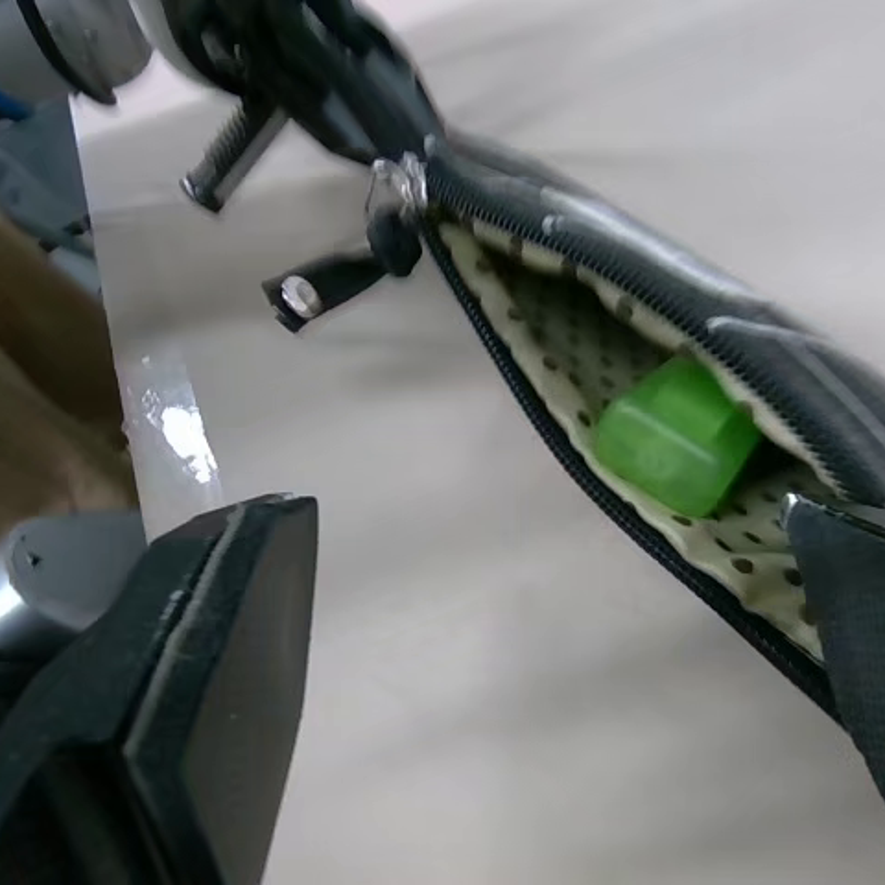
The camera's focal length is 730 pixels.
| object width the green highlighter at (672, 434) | 2.7 cm. |
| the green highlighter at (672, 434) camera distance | 14.2 cm. |
